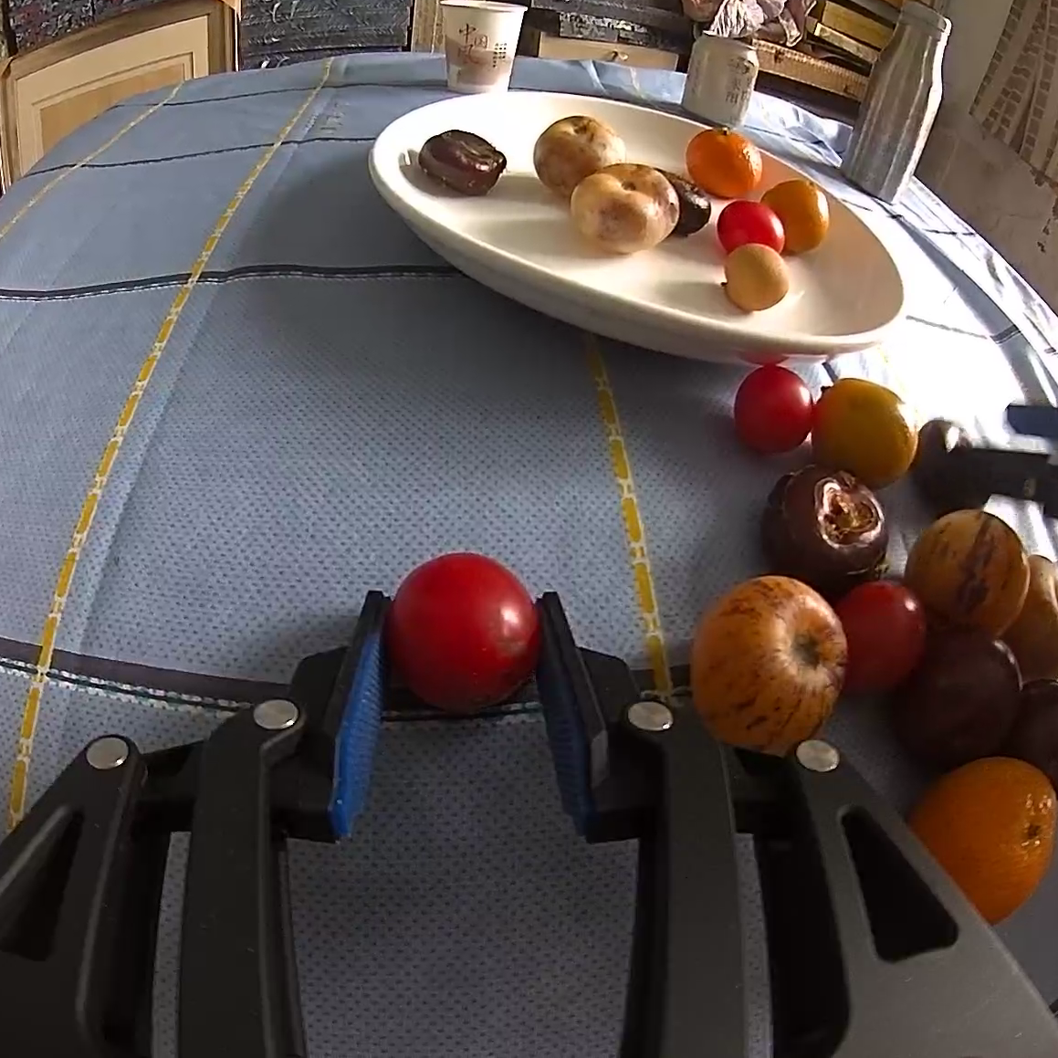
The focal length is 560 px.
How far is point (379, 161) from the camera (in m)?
0.20
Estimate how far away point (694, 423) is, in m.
0.17
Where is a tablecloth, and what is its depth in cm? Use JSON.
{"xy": [214, 438], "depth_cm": 15.9}
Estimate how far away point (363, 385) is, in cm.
17.5
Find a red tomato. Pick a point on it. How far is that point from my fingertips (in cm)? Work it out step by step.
Where the fingertips would meet: pixel (460, 619), depth ≈ 13.1 cm
Red tomato: pixel (466, 632), depth ≈ 9.9 cm
Forward = object depth - fingertip depth = 9.9 - 13.1 = -3.2 cm
Right of the fingertips ≈ 0.1 cm
Down from the fingertips ≈ -0.6 cm
Distance = √(forward² + right² + down²) = √((-3.2)² + 0.1² + (-0.6)²) = 3.3 cm
